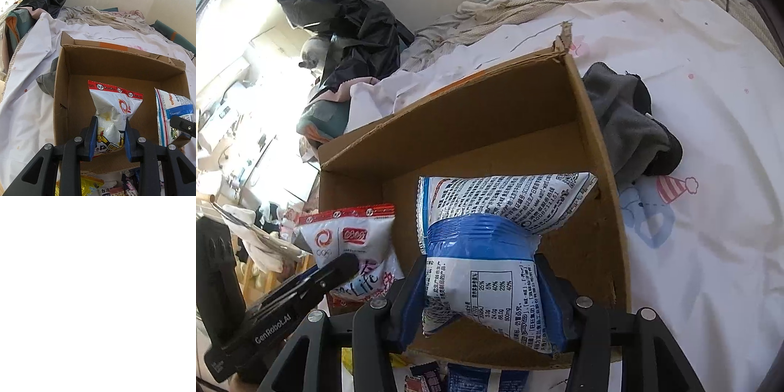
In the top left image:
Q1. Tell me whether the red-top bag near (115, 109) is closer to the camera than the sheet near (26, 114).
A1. Yes.

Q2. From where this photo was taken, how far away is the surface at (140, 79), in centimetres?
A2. Approximately 26.1 cm.

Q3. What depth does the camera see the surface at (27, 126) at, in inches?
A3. Around 7.7 in.

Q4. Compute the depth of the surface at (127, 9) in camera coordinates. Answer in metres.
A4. 1.094 m from the camera.

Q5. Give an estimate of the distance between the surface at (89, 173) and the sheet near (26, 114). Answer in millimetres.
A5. About 202 mm.

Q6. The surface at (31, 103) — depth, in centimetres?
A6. The depth is 22.5 cm.

